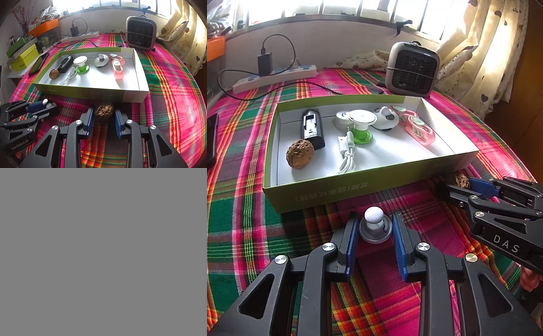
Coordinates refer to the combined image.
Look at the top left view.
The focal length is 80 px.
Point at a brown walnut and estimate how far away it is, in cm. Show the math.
Position in the image: (104, 112)
Endpoints: (99, 121), (109, 103)
Size in the image = sqrt((109 - 99)^2 + (121 - 103)^2) = 21 px
Real size: about 2.8 cm
Distance = focal length * real size / size in the image = 80 * 2.8 / 21 = 10.7 cm
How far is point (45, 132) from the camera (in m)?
0.102
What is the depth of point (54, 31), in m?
0.437
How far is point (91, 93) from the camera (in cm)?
12.3
